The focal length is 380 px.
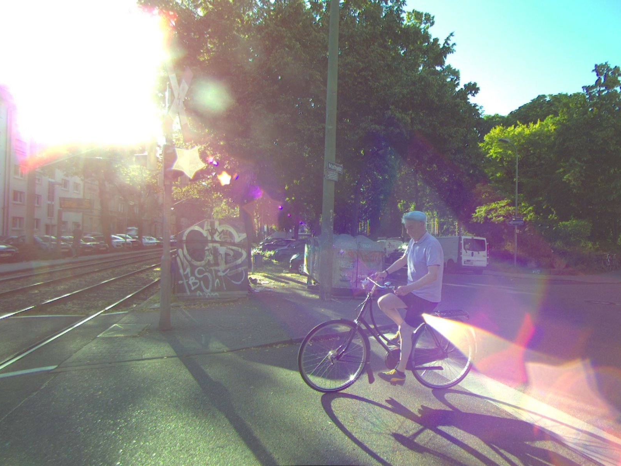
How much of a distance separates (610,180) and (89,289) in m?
29.3

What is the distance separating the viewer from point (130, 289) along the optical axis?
1179 cm

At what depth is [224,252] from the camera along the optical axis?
9.00 metres

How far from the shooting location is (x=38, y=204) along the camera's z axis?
4782cm

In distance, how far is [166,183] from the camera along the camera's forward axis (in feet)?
20.5

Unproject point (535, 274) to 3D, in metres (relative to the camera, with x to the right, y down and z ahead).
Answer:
(10.98, 1.94, 18.29)

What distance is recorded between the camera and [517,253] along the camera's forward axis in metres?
20.6

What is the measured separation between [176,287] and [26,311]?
275 centimetres

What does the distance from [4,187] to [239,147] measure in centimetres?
4095

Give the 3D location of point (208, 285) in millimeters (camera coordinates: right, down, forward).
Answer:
(-2353, 1160, 8912)

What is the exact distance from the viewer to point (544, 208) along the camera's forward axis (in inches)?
1105

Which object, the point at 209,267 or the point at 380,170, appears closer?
the point at 209,267

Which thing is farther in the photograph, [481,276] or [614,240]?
[614,240]

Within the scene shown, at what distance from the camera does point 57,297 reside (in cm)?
956

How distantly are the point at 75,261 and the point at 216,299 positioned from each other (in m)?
14.4

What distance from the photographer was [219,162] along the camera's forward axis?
1693cm

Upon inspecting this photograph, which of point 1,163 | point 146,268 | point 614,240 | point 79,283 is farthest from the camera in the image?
point 1,163

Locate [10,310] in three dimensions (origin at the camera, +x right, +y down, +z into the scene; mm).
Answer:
(-5711, 1425, 7458)

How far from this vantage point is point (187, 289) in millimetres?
8828

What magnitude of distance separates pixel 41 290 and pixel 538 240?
23241 millimetres

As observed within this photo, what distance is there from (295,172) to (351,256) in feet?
82.7

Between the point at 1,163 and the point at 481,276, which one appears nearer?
the point at 481,276

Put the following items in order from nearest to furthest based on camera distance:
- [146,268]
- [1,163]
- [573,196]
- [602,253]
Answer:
[146,268] → [602,253] → [573,196] → [1,163]
